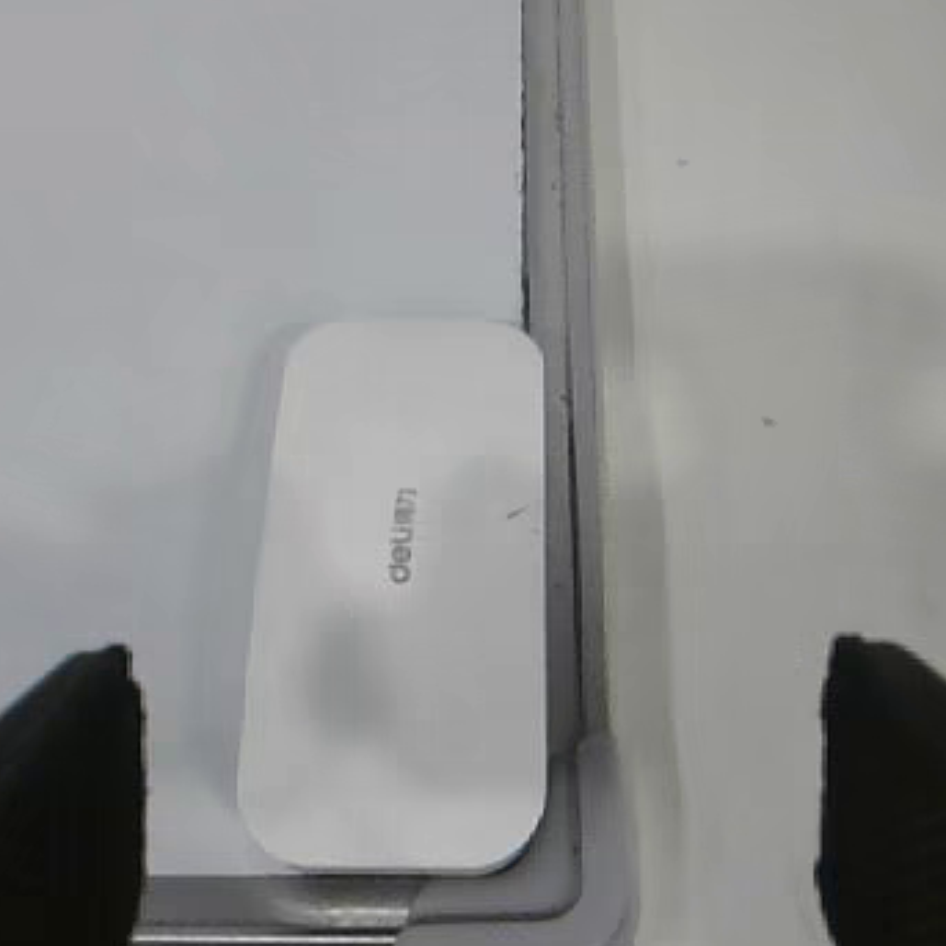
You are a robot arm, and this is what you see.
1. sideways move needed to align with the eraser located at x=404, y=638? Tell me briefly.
My estimate is 13 millimeters left.
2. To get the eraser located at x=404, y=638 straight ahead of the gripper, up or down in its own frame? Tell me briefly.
Move down.
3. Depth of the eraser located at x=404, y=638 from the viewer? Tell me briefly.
The depth is 273 millimeters.
